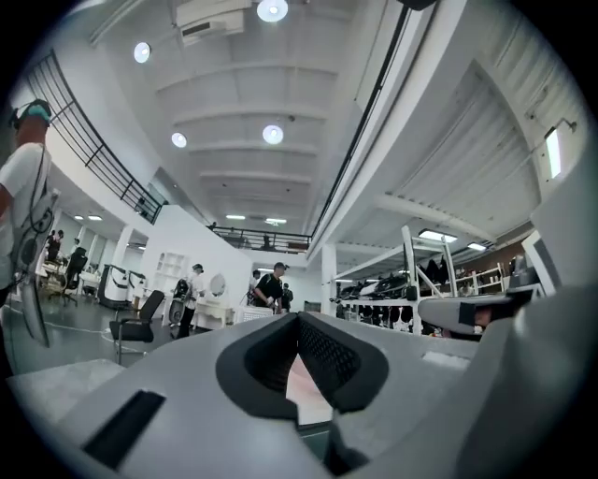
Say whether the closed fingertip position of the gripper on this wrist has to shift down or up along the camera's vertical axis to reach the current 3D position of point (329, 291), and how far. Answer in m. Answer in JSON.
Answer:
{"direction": "down", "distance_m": 0.877}

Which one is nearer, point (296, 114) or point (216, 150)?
point (296, 114)

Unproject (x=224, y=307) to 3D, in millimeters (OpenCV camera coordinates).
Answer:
(-1741, 1574, 2980)

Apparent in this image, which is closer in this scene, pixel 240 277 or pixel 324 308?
pixel 324 308

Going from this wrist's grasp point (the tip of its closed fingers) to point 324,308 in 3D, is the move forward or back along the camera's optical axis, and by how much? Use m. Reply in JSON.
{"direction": "forward", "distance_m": 2.414}

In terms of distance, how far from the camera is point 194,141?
3.483 meters

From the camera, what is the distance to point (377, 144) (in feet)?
3.616

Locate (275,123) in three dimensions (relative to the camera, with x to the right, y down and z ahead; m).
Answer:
(-0.623, -3.284, 3.214)

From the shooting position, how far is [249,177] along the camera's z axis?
4.996m

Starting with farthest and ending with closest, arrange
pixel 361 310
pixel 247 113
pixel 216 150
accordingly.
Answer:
pixel 216 150 > pixel 247 113 > pixel 361 310

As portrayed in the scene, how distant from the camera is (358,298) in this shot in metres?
1.585

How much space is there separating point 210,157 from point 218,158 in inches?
11.36

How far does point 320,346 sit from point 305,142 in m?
4.710

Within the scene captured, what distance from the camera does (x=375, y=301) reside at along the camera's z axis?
4.006ft

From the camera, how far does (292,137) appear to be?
3587 mm

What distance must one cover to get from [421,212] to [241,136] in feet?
16.084

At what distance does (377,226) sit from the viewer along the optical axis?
266.5 centimetres

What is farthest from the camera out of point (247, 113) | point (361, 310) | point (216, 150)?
point (216, 150)

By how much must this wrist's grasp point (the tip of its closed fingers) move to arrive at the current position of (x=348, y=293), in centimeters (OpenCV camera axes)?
(73.3, 71.0, 183.7)

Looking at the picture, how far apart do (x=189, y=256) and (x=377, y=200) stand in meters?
4.355

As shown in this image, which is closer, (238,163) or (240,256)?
(240,256)

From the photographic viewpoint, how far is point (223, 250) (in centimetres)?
346.2

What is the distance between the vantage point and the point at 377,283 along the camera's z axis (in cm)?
138.2

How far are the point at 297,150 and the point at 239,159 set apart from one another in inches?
79.74

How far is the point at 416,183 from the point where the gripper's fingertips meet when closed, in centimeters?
226.8

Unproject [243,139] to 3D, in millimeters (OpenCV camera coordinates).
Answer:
(-1674, -3141, 3655)

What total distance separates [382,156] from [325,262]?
7.019 feet
